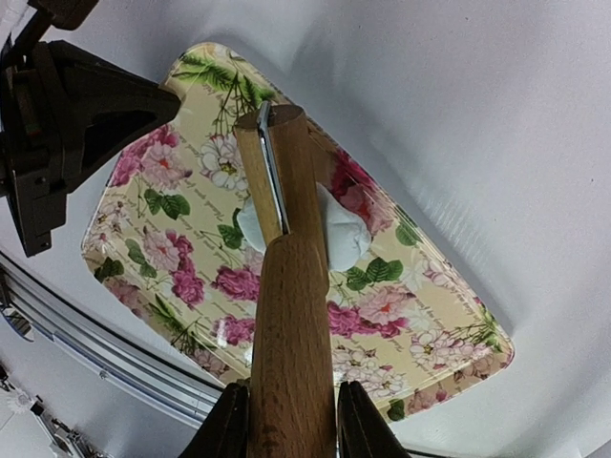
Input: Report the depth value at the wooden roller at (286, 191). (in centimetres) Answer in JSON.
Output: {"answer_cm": 12.6}
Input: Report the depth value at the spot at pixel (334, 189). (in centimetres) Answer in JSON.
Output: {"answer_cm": 17.4}
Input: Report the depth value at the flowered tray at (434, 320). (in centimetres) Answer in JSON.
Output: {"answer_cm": 20.2}
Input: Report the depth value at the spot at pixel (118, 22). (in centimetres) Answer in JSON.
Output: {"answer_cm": 14.8}
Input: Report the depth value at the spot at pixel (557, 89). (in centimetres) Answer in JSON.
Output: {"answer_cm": 12.2}
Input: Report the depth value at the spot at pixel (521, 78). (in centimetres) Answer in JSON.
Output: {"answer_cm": 12.6}
